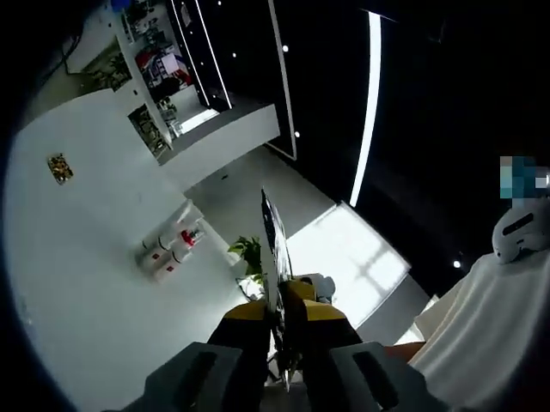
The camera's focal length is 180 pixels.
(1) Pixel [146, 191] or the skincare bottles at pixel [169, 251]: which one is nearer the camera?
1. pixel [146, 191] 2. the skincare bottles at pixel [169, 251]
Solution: 2
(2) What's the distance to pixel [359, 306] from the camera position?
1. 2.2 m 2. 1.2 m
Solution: 1
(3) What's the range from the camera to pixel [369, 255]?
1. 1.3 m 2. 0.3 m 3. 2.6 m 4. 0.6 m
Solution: 3
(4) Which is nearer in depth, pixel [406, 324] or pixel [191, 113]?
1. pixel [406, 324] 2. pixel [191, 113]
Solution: 1
